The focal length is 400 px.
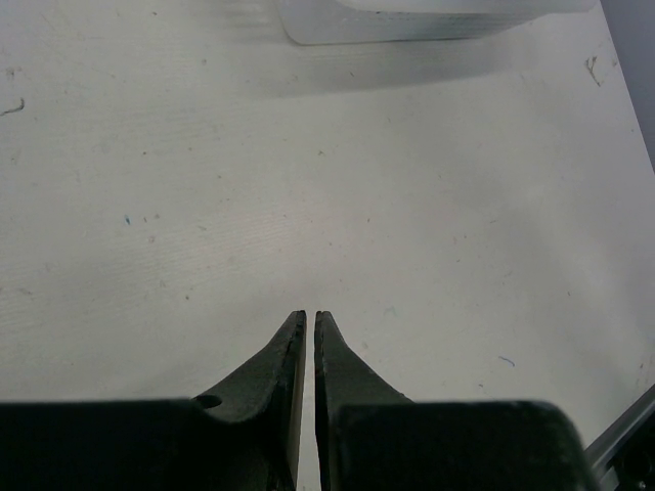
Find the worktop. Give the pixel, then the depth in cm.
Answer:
(307, 204), 32.2 cm

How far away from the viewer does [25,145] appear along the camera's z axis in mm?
238

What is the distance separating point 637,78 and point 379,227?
601mm

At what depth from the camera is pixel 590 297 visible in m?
0.48

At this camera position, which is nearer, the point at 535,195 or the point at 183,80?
the point at 183,80

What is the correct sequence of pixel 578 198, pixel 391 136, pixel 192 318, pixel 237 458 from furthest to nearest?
pixel 578 198
pixel 391 136
pixel 192 318
pixel 237 458

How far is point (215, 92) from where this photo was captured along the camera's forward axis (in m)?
0.30

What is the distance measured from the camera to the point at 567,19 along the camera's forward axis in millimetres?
568

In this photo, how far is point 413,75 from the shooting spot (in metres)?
0.40

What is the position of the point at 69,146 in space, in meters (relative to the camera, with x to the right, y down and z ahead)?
(-0.167, -0.064, 0.249)

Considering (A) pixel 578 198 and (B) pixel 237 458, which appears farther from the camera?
(A) pixel 578 198

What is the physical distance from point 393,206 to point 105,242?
0.757 ft

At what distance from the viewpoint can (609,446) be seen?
0.46m

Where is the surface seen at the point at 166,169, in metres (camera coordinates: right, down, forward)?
(-0.116, -0.055, 0.275)

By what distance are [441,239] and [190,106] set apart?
0.25 meters

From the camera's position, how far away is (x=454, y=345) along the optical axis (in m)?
0.37

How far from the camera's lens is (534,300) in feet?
1.43

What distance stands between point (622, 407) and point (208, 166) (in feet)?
1.79
